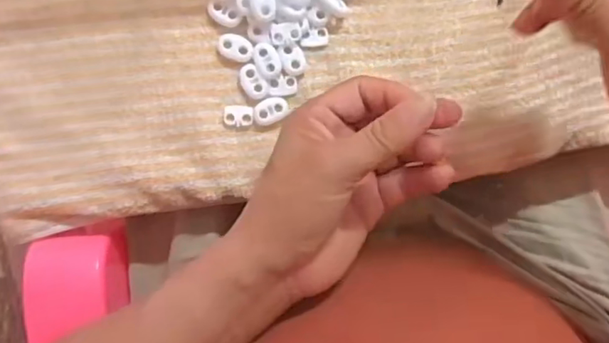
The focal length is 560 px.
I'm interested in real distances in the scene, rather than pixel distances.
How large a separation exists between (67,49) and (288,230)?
0.184 meters

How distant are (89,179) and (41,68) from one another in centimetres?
7.4

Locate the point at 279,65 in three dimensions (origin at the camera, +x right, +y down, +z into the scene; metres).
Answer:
(-0.015, -0.066, 0.349)

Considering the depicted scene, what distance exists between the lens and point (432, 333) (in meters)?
0.311

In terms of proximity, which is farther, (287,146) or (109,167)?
(109,167)

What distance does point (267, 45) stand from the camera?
347mm

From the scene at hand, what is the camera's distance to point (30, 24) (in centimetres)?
34.1

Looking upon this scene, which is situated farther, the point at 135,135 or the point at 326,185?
the point at 135,135

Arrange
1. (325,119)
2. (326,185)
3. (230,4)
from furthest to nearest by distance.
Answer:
(230,4)
(325,119)
(326,185)

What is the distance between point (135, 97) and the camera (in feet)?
1.137

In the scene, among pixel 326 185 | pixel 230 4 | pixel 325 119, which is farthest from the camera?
pixel 230 4

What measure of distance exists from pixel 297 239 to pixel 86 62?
0.177 metres

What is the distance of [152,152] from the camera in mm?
345

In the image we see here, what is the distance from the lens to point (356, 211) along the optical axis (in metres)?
0.327

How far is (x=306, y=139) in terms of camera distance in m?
0.300

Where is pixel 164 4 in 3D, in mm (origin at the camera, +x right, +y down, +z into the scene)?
(-88, -104, 351)

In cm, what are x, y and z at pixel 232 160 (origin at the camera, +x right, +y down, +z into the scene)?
(-4.5, -0.7, 35.3)

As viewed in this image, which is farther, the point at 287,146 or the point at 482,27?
the point at 482,27

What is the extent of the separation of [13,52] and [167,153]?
110mm

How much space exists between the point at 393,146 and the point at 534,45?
16.2 cm

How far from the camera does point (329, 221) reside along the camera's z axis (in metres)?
0.283

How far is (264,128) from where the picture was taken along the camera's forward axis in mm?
352

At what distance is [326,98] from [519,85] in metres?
0.143
